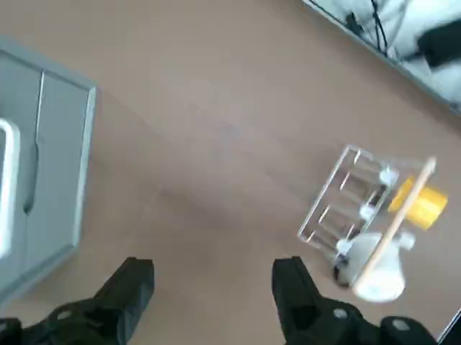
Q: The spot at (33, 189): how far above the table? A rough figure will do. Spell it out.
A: fifteen centimetres
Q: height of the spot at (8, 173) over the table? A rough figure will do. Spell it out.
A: twenty-six centimetres
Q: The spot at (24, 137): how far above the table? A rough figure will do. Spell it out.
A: eighteen centimetres
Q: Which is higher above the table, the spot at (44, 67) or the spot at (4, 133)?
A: the spot at (4, 133)
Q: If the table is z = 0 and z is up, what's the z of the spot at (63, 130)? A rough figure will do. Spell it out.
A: nine centimetres
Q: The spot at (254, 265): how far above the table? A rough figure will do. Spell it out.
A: zero centimetres
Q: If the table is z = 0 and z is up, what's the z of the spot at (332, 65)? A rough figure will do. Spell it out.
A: zero centimetres
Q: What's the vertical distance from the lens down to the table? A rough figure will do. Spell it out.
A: fifty-nine centimetres
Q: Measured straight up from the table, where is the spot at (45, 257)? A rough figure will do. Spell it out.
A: ten centimetres
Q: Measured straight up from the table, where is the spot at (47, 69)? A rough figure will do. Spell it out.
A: fifteen centimetres
